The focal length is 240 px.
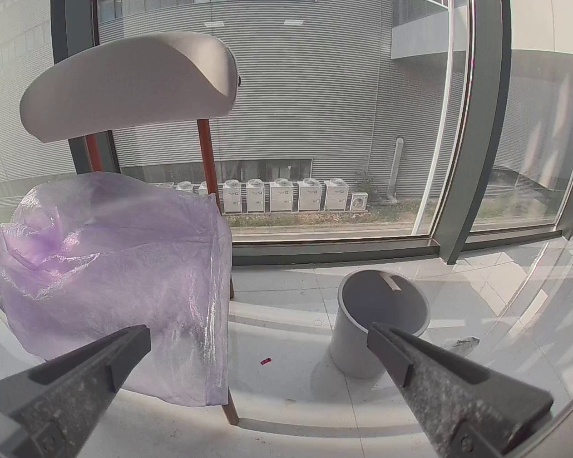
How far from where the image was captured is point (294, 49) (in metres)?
0.64

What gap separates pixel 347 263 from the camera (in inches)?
39.50

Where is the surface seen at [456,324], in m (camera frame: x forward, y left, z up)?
(0.731, -0.612, -0.340)

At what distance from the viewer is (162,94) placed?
372 millimetres

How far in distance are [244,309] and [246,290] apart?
3.46 inches

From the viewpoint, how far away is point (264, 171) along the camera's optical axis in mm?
840

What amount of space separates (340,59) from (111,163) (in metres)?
0.89

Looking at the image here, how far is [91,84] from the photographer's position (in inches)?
12.70

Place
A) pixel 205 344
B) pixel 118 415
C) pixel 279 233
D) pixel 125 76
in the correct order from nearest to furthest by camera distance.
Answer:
pixel 205 344
pixel 125 76
pixel 118 415
pixel 279 233

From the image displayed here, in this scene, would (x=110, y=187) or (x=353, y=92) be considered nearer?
(x=110, y=187)

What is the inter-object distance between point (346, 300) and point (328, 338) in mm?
172

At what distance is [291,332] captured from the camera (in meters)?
0.71

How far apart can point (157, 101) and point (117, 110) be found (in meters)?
0.09

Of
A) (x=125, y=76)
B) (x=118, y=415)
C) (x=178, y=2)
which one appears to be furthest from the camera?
(x=178, y=2)

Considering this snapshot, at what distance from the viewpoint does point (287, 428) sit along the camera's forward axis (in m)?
0.47

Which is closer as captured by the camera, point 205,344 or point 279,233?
point 205,344

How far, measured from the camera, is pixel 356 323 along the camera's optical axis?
479 mm

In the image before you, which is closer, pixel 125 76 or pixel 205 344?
pixel 205 344

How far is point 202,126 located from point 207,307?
0.40 m

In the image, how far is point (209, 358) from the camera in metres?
0.21

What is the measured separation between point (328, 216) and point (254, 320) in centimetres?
50.2

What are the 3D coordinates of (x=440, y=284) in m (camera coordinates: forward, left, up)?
(0.903, -0.644, -0.235)

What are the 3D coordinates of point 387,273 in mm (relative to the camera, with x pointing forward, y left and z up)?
(617, -272, -118)
